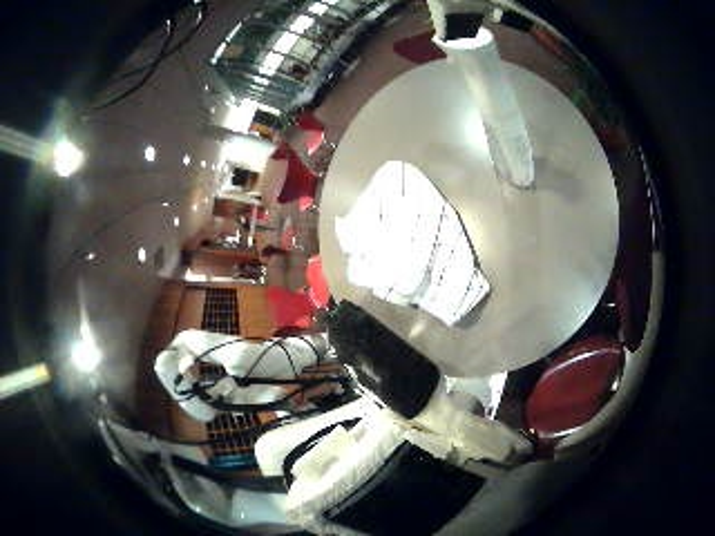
The camera sees point (474, 374) at a depth of 24.8 centimeters.
Taking depth into account, point (329, 204) and point (340, 260) are 27.9 centimeters apart.
From the camera, point (298, 300) is more distant than point (434, 126) by 104.6 centimeters.
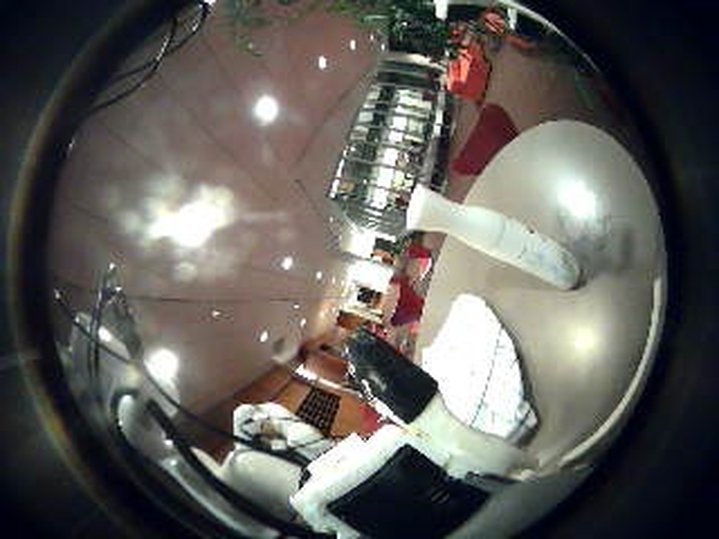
The camera sees point (234, 234) at a depth of 213.2 centimeters.
Taking depth into account, point (281, 275) and point (250, 275) are 84.4 centimeters apart.
From the camera, point (281, 275) is more distant than point (477, 183) by 288.3 centimeters.
